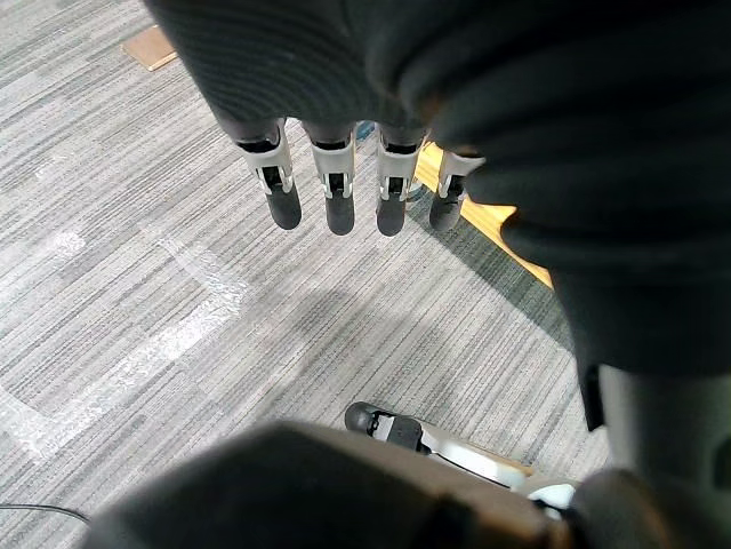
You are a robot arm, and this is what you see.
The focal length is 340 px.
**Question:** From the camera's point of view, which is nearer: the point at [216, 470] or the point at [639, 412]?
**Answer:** the point at [639, 412]

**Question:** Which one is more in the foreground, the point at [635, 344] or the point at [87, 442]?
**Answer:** the point at [635, 344]

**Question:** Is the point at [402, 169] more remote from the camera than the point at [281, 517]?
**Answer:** yes

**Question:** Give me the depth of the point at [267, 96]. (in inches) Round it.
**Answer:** approximately 3 inches

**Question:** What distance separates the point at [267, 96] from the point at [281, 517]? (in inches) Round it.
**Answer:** approximately 4 inches

